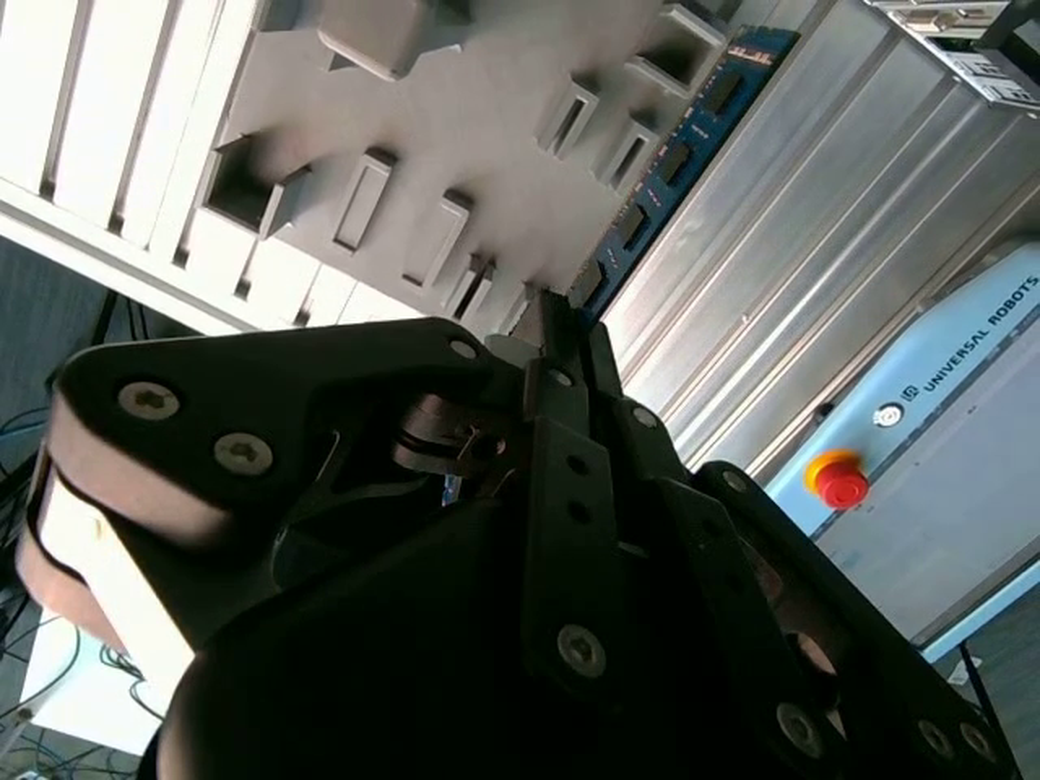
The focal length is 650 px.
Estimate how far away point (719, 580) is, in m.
0.086
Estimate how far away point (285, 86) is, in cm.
33.1
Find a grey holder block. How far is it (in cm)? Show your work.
Location: (572, 112)
Endpoints: (549, 151), (586, 86)
Apparent span = √((586 − 549)² + (151 − 86)²) = 75 px
Real span ≈ 3.8 cm
Depth = focal length × real span / apparent span = 650 × 3.8 / 75 = 32.9 cm
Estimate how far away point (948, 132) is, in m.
0.338
